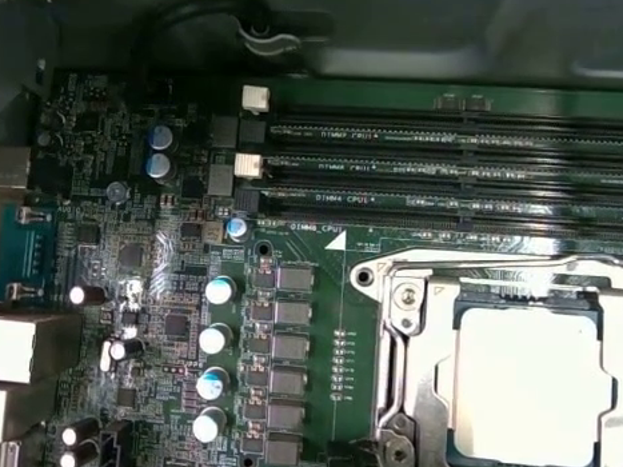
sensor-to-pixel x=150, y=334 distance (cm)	17
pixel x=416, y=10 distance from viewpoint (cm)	13
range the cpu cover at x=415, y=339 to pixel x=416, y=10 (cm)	9
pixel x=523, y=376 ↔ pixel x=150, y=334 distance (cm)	11
